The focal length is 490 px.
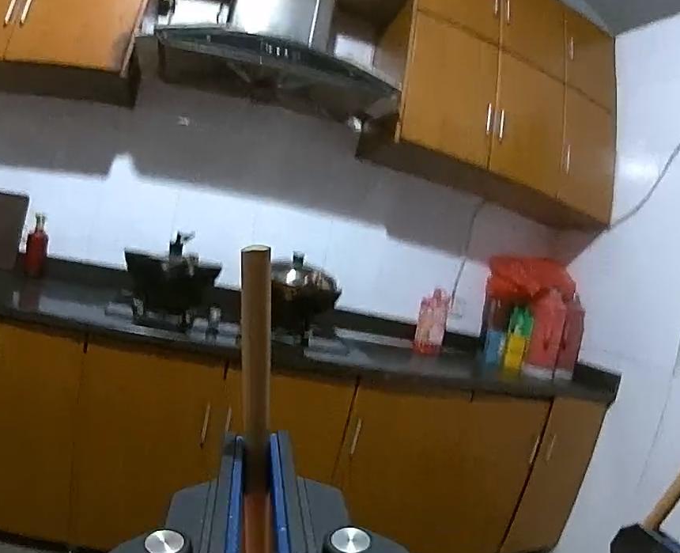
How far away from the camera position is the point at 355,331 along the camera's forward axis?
1.961m

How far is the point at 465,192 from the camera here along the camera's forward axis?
2.114 m

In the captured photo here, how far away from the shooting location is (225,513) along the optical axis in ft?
0.266

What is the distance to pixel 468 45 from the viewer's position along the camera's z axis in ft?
5.528

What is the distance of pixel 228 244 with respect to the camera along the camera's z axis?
1791mm

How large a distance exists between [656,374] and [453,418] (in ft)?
2.958

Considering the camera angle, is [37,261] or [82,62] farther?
[37,261]

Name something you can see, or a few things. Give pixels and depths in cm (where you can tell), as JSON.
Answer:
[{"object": "dark kitchen counter", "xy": [69, 290]}, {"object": "wooden chopstick", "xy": [255, 349], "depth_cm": 10.5}, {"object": "wok", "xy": [169, 276], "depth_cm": 135.7}]

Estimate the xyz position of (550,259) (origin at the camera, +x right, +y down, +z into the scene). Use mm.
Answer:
(1049, -103, 2264)

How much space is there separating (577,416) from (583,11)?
1.851 meters

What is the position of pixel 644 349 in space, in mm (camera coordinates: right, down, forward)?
(1250, 253, 1690)

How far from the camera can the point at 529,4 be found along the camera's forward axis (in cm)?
178.8

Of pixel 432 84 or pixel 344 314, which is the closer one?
pixel 432 84

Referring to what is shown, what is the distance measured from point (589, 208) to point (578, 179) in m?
0.137

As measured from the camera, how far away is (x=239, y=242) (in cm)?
180.4

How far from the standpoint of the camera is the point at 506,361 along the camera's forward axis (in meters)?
1.975

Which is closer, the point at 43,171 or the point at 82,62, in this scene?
the point at 82,62

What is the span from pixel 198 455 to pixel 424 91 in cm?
139.1
